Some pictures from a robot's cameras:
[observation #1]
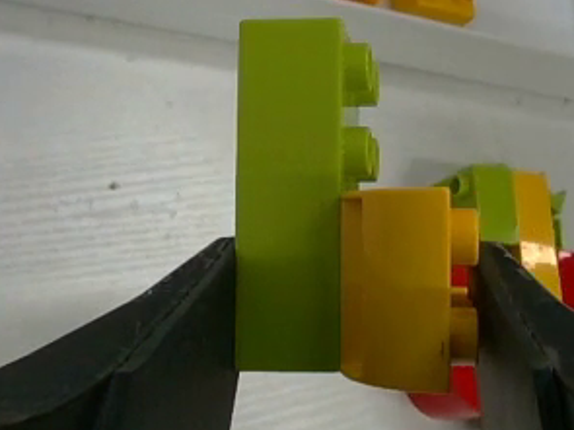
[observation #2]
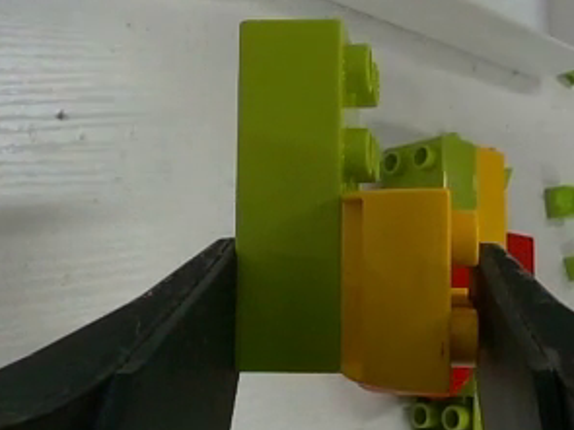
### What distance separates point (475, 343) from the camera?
12.2 centimeters.

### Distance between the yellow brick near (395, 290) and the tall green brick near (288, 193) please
2.7 centimeters.

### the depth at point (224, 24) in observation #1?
28.4 centimeters.

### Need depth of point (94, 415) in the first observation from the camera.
7.6 centimeters.

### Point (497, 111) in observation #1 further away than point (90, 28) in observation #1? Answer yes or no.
Yes.

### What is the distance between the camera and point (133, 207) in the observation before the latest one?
26.6 centimeters.

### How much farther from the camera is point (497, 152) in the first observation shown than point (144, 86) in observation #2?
9.6 centimeters.

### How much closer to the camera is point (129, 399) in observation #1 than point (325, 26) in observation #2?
5.4 centimeters.

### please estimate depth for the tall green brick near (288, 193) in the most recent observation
13.5 centimeters.

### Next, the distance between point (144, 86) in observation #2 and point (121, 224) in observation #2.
4.4 centimeters.

